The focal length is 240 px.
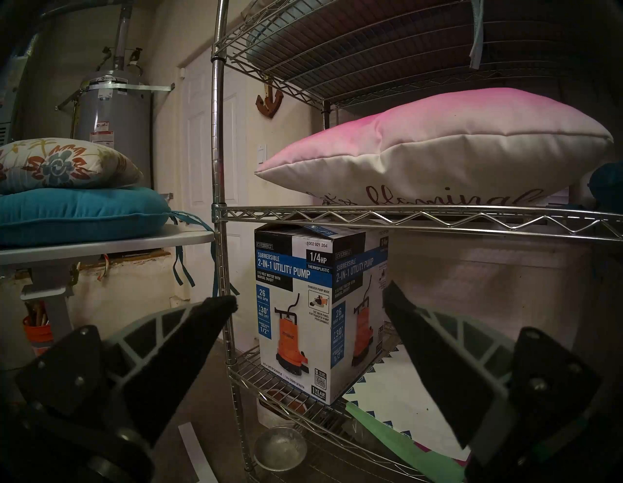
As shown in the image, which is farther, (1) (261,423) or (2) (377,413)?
(1) (261,423)

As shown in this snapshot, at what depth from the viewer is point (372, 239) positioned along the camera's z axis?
1.592ft

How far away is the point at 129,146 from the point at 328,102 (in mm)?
1764

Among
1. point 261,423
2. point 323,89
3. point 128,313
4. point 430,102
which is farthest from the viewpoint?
point 128,313

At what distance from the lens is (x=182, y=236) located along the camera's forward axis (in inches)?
17.25

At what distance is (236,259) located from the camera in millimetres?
1419

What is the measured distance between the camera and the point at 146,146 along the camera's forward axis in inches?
72.42

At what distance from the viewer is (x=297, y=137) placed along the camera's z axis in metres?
1.002

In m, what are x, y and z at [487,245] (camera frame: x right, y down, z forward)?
(0.498, 0.022, 0.607)

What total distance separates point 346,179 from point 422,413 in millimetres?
406

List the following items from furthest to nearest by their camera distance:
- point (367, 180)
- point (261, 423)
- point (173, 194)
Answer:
point (173, 194) > point (261, 423) > point (367, 180)

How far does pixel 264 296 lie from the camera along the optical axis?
0.500 m

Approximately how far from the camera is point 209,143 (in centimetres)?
145.4

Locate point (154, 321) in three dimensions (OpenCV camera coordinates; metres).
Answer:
(-0.053, 0.029, 0.076)

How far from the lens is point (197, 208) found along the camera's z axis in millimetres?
1643

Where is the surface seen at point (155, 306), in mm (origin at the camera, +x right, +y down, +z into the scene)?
(-1174, 540, 1711)

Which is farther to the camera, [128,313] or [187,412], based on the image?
[128,313]

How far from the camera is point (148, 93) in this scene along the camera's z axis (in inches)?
70.08

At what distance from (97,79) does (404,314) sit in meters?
2.509

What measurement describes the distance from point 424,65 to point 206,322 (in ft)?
2.389

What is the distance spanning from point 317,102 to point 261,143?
0.445 meters

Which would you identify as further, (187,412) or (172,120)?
(172,120)

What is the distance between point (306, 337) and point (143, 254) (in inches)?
68.12
